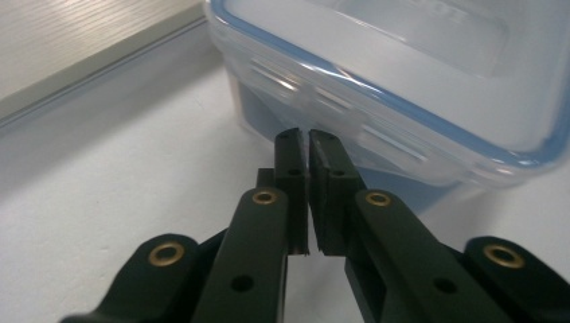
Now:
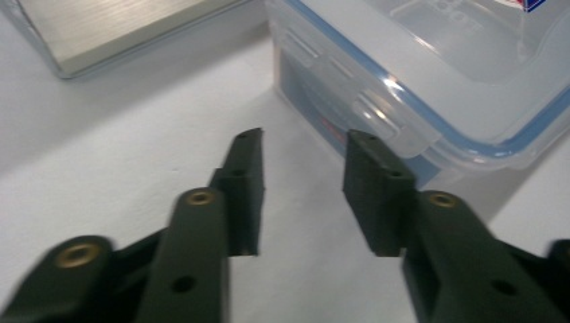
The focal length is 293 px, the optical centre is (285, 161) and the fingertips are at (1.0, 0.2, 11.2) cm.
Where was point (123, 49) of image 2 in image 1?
[44, 95]
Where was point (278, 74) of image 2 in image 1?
[241, 107]
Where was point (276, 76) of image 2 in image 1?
[238, 109]
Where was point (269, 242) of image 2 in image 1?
out of view
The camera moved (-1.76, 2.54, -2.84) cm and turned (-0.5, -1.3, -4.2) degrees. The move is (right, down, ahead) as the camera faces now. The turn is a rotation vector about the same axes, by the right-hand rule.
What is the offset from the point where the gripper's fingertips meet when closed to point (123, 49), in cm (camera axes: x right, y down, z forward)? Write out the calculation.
In image 1: (44, 95)
Lens distortion: small
Corrected for the turn = (44, 95) rotated by (0.5, 1.3, 4.2) degrees = (60, 77)
Disparity in x = 60 - 123 = -63 px
Pixels from centre = 60 - 285 = -225 px
Depth = (focal length * move right - pixels from centre * move ahead) / disparity = (293 * (-1.76) - (-225) * (-2.84)) / (-63) = (-515.68 - 639) / (-63) = -1154.68 / (-63) = 18.3 cm
Right of the camera = (x - centre x) * depth / focal length = (123 - 285) * 18.3 / 293 = -10.1 cm
Down from the camera = (y - centre y) * depth / focal length = (49 - 161) * 18.3 / 293 = -7.0 cm
Offset = (right, down, depth) - fingertips = (-10.1, -7.0, 18.3) - (1.0, 0.2, 11.2) = (-11.1, -7.2, 7.1) cm
Between the fingers? no
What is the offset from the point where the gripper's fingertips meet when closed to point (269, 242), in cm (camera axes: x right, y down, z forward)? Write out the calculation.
In image 1: out of view, so can't triangulate
Depth: about 13.7 cm
Right of the camera = (x - centre x) * depth / focal length = (269 - 285) * 13.7 / 293 = -0.7 cm
Down from the camera = (y - centre y) * depth / focal length = (242 - 161) * 13.7 / 293 = 3.8 cm
Offset = (right, down, depth) - fingertips = (-0.7, 3.8, 13.7) - (1.0, 0.2, 11.2) = (-1.7, 3.6, 2.5) cm
Between the fingers? no
